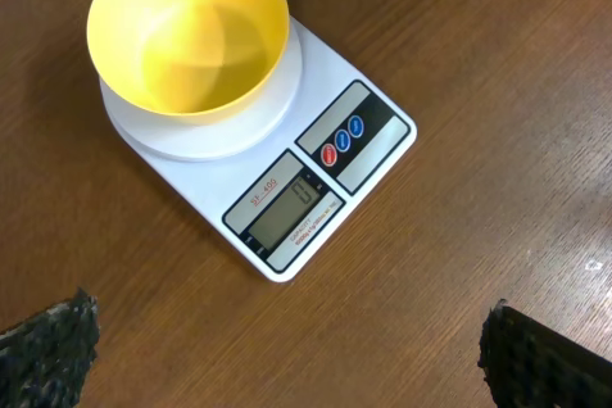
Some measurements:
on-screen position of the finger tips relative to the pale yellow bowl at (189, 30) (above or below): below
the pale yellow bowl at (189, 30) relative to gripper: left: 7.5 centimeters, up: 3.7 centimeters and forward: 23.8 centimeters
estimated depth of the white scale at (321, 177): 29.2 centimeters
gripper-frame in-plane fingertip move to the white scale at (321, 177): right: 1.8 centimeters and down: 5.6 centimeters
